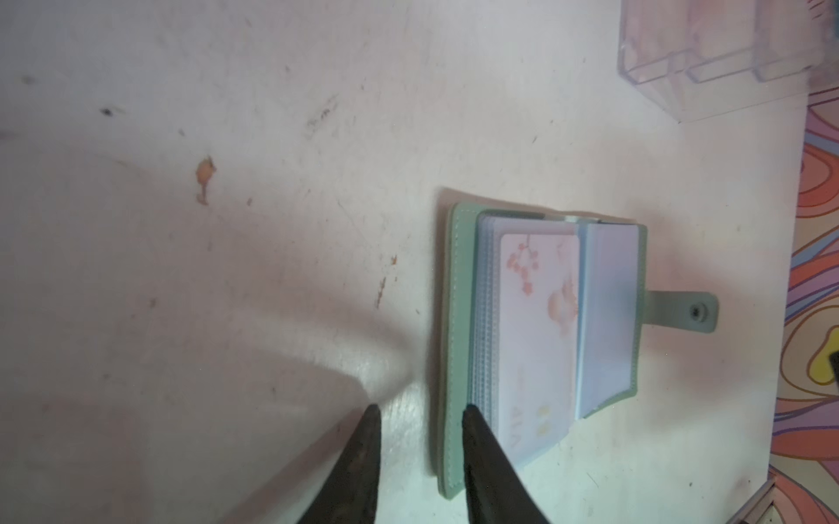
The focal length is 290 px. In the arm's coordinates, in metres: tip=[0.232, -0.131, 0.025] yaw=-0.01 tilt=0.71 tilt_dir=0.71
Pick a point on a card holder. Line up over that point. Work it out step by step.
Card holder: at (456, 318)
Going straight down, the gripper lands at: (398, 407)
Error right in the image ≈ 0.019 m
Error up in the image ≈ 0.030 m
Image right, in the arm's axes = (cos(yaw), sin(yaw)) = (cos(-0.01), sin(-0.01)) = (1.000, -0.010)
Image up, in the arm's axes = (-sin(yaw), cos(yaw)) = (0.010, 1.000)
Move = error right × image right + error up × image up = 0.019 × (1.000, -0.010) + 0.030 × (0.010, 1.000) = (0.019, 0.030) m
Goal = tip + move = (0.232, -0.131) + (0.019, 0.030) = (0.251, -0.101) m
Length of the move = √(0.019² + 0.030²) = 0.036 m
Lined up already (within 0.02 m)? 0.036 ≥ 0.02, so no
